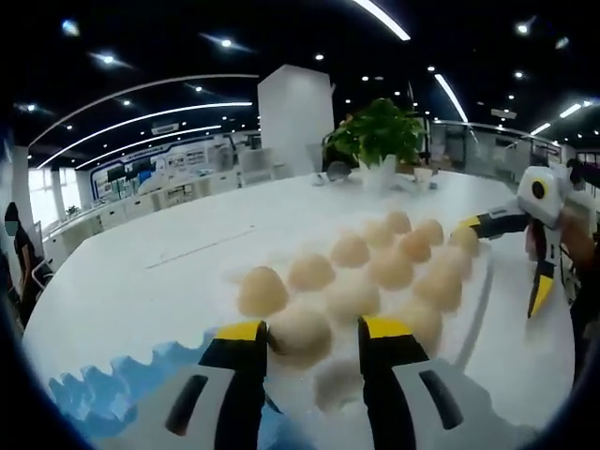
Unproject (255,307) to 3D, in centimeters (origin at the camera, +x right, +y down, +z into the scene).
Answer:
(-4.0, 5.9, 13.7)

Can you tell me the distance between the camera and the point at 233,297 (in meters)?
0.16

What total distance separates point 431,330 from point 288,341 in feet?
0.29

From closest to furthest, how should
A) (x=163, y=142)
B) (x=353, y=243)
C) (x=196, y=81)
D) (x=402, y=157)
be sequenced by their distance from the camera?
(x=353, y=243)
(x=402, y=157)
(x=196, y=81)
(x=163, y=142)

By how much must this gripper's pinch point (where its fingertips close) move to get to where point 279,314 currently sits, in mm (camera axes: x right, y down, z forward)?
(-18, 12, 10)

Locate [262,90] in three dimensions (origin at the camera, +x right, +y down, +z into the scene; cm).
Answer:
(-88.8, -271.0, 314.8)

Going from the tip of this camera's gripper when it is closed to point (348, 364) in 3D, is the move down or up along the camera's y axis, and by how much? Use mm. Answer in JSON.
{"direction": "down", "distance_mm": 27}

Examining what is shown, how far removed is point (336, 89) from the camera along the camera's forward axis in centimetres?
347.7

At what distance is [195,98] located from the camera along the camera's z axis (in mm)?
3235

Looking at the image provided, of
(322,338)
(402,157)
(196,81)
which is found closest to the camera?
(322,338)

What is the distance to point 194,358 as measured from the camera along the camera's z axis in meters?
0.10

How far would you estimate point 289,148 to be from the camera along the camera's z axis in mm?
3108

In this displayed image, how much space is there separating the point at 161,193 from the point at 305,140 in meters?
2.37

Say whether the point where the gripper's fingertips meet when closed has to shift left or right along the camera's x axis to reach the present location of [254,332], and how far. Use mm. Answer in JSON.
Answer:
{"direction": "left", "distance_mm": 25}

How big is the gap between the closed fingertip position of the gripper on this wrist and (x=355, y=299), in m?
0.04

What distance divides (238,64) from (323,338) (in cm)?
419.3

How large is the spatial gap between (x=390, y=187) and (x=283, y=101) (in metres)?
3.04

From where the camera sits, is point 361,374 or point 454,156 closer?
point 361,374

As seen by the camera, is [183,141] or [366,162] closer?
[366,162]

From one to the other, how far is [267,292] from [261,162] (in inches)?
119.89

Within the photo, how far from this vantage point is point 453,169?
4.43 metres

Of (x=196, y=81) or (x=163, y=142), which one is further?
(x=163, y=142)

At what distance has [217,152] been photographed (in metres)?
2.91

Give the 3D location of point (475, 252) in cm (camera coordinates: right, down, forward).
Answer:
(19.6, 2.8, 17.0)

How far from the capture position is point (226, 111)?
4.21 meters

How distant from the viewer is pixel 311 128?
312.6 centimetres

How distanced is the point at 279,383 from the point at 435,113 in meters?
5.85
